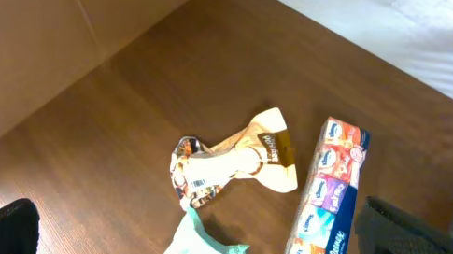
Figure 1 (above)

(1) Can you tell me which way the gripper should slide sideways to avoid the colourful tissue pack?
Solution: left
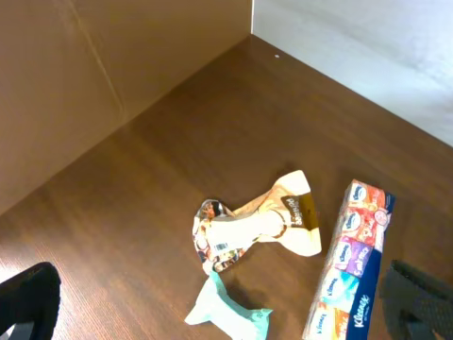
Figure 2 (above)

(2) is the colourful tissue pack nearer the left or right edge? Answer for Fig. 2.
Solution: right
